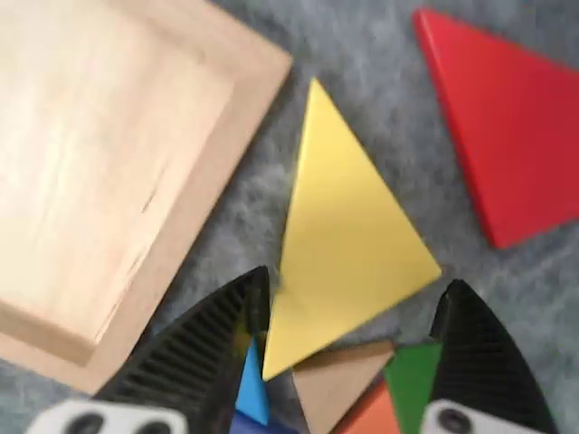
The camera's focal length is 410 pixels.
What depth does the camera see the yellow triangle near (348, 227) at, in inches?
4.5in

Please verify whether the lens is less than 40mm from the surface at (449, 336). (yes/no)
no

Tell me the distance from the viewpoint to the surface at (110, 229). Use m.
0.124m

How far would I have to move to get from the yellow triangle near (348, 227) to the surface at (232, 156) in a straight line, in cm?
3.8cm

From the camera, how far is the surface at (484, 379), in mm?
82mm

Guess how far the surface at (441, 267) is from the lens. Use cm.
13.0cm

